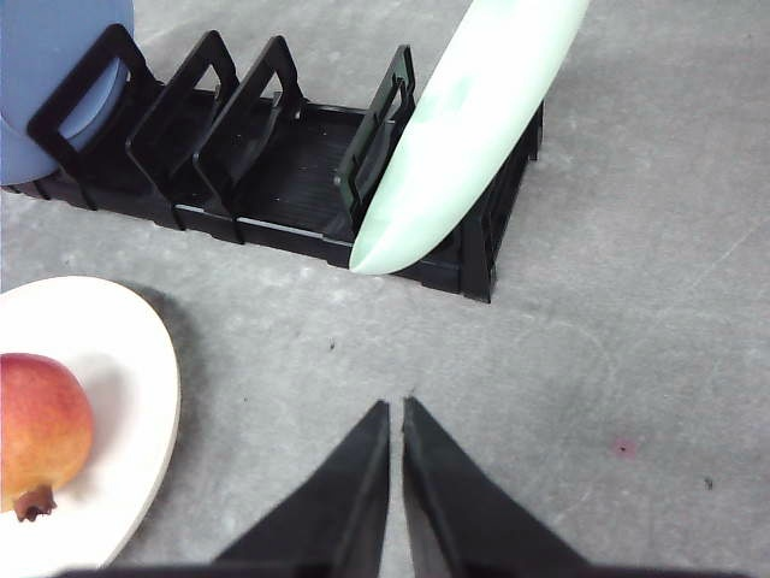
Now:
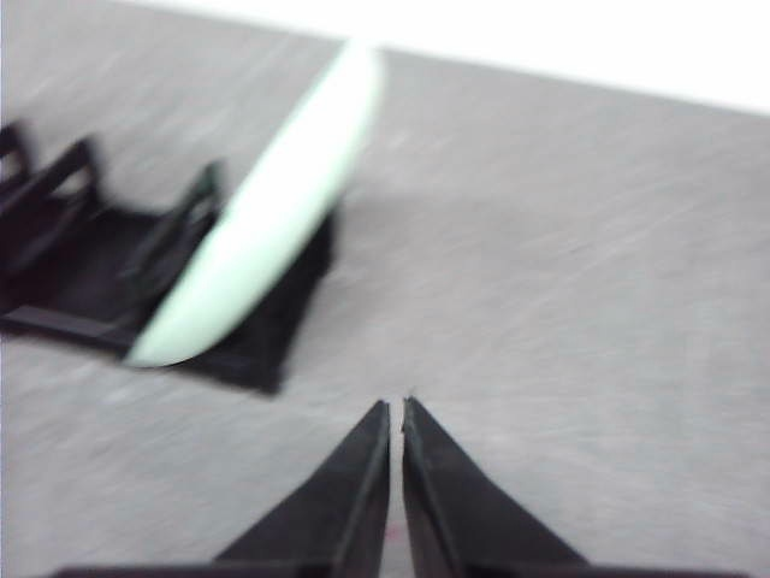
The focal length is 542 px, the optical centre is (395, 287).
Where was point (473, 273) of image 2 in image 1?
[719, 148]
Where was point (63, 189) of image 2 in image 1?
[268, 90]
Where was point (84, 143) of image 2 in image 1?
[283, 40]
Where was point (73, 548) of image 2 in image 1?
[320, 432]
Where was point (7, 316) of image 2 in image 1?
[239, 219]
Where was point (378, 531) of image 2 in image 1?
on the gripper
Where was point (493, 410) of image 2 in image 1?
[748, 316]
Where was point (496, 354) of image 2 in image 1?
[751, 249]
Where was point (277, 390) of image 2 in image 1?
[489, 292]
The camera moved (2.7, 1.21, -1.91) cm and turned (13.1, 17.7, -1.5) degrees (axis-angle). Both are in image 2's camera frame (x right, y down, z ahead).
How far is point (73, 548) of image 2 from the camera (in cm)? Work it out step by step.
Same point in image 1: (320, 432)
Lens distortion: small
Without the rotation = (320, 432) rotated by (-13.1, -17.7, 1.5) degrees = (110, 597)
Disparity in y = 597 - 548 = 49 px
Pixels from centre = 597 - 287 = 310 px
Depth = (focal length * move down - pixels from centre * move ahead) / disparity = (542 * 1.21 - 310 * (-1.91)) / 49 = (655.82 - (-592.1)) / 49 = 1247.92 / 49 = 25.5 cm
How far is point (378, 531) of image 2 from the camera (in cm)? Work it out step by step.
Same point in image 1: it moves with the camera, so can't triangulate
Depth: about 9.8 cm
